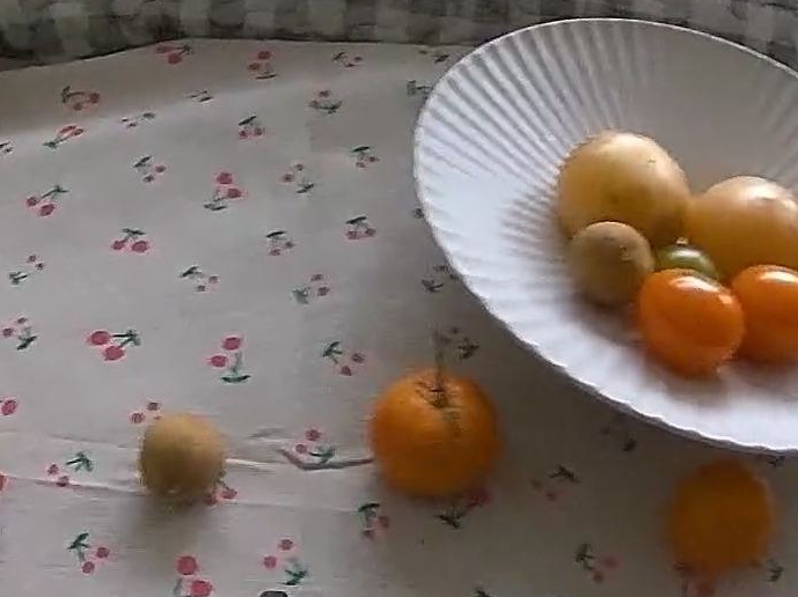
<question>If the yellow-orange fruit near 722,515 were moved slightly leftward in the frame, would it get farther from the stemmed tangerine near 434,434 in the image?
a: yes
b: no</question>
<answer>b</answer>
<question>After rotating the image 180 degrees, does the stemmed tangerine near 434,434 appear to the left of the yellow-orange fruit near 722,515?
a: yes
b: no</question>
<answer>b</answer>
